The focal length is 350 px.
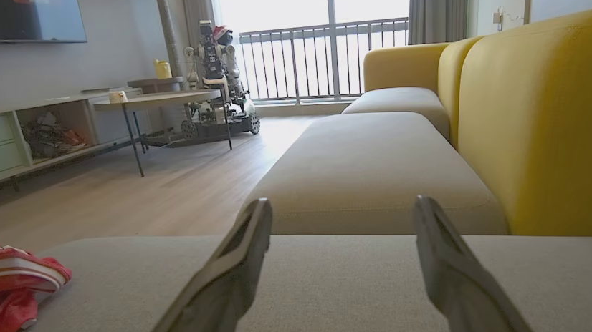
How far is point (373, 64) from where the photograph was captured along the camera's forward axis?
294.3cm

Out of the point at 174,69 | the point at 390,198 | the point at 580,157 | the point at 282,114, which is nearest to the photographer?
the point at 580,157

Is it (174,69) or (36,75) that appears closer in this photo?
(36,75)

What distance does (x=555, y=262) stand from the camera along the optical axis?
387mm

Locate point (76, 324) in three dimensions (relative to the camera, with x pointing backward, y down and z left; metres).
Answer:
(-0.390, 0.168, 0.231)

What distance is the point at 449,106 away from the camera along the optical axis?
181.0 centimetres

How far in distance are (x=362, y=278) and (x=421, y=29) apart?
3.641 m

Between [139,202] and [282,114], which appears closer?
[139,202]

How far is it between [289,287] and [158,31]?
3.953 metres

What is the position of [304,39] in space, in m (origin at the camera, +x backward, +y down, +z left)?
(-4.141, -1.455, -0.111)

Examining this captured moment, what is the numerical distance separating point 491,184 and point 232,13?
412.3 cm

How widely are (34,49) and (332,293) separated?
9.964ft

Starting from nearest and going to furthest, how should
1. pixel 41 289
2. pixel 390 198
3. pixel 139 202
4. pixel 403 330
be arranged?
pixel 403 330, pixel 41 289, pixel 390 198, pixel 139 202

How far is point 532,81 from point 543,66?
0.106ft

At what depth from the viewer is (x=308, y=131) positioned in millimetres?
1449

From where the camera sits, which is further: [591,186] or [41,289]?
[591,186]

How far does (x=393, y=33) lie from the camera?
3.782m

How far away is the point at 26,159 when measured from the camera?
2225 mm

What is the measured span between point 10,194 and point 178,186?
1097mm

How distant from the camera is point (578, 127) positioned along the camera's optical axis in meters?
0.534

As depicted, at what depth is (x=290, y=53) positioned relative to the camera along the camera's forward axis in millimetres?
4235

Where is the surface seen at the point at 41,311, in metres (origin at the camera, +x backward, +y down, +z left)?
(-0.425, 0.167, 0.291)

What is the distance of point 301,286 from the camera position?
0.398m
